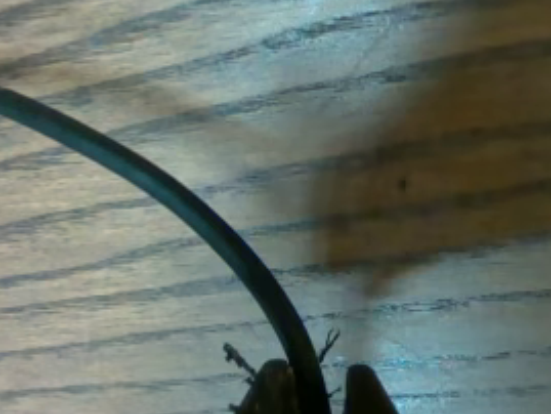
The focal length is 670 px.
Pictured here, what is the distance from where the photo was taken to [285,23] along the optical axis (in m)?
0.099

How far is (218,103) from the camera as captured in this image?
0.351 feet

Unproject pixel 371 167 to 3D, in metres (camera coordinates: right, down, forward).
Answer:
(0.015, -0.006, 0.105)

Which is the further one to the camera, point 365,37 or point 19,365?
point 19,365

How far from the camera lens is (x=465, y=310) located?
0.111 m

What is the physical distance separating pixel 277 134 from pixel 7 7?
0.160 feet

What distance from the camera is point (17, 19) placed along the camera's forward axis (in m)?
0.110

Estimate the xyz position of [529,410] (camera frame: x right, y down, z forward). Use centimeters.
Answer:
(4.4, 3.5, 11.5)

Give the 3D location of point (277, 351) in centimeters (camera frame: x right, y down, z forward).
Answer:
(0.1, 2.6, 12.3)

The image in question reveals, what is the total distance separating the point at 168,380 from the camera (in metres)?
0.131

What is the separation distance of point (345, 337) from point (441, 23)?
0.056 m

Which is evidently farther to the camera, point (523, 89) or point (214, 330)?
point (214, 330)

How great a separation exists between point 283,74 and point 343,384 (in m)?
0.057

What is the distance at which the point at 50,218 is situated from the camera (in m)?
0.124

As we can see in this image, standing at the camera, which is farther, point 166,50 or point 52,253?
point 52,253

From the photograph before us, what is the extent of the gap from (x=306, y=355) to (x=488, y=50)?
5.5 centimetres

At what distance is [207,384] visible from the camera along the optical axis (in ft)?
0.425

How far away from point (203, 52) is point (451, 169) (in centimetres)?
4.3

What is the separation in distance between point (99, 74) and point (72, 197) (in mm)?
23

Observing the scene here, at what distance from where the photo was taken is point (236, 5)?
0.328 feet

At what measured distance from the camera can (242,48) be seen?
10.3 centimetres
